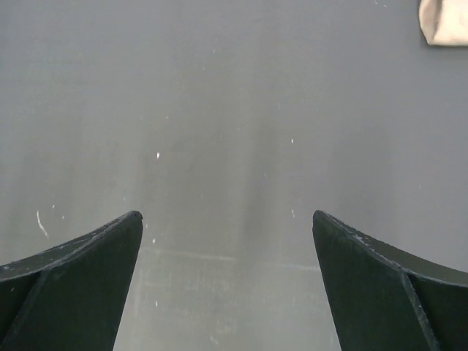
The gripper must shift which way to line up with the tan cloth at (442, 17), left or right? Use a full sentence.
With respect to the fingers, the tan cloth at (442, 17) is located on the right.

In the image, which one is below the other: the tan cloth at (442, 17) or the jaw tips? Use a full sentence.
In the image, the jaw tips are below the tan cloth at (442, 17).

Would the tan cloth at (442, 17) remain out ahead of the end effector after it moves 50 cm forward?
no

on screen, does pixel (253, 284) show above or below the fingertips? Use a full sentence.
Pixel (253, 284) appears below the fingertips in the photo.

